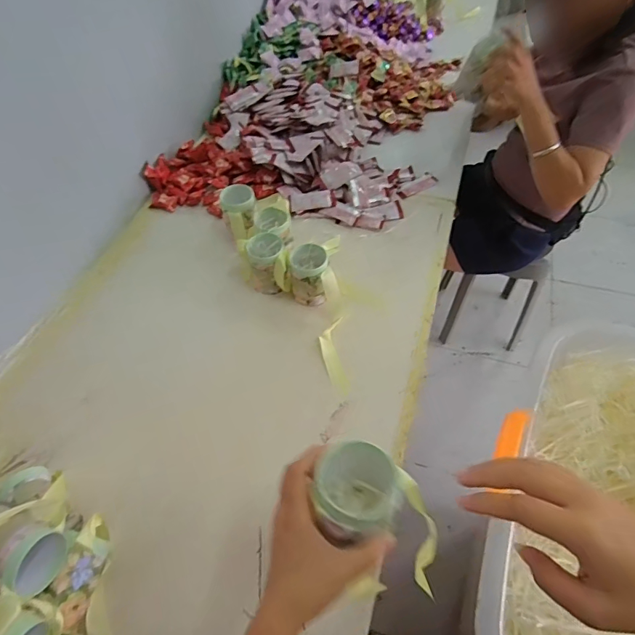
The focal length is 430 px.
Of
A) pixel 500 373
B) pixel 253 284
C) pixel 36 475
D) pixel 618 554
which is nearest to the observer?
pixel 618 554

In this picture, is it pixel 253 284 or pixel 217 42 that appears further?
pixel 217 42

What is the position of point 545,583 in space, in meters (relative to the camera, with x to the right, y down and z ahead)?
(0.143, 0.167, 0.268)

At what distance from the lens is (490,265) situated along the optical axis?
1.129m

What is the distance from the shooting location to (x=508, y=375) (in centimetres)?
150.6

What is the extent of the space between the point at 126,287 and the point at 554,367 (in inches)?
30.64

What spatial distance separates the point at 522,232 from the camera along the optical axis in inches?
42.72

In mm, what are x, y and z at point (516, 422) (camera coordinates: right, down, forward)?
(254, 134, 546)

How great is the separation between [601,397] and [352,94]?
94.4cm

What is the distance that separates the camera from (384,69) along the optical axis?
1219 millimetres

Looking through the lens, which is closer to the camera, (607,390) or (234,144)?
(607,390)

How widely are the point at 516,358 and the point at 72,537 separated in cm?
142.4

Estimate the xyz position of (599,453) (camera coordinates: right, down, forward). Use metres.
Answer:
(0.357, 0.172, 0.543)

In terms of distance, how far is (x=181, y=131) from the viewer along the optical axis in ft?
3.525

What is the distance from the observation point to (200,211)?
3.163 feet

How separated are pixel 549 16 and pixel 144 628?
121.5 centimetres

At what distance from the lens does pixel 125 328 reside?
81.4 cm

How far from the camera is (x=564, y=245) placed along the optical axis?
5.873 ft

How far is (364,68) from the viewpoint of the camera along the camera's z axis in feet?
4.027

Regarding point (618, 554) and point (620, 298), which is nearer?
point (618, 554)

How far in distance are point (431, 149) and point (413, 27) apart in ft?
2.149

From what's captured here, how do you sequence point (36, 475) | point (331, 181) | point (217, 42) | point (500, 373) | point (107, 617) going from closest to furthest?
point (107, 617)
point (36, 475)
point (331, 181)
point (217, 42)
point (500, 373)

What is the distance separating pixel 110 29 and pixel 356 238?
2.215 feet
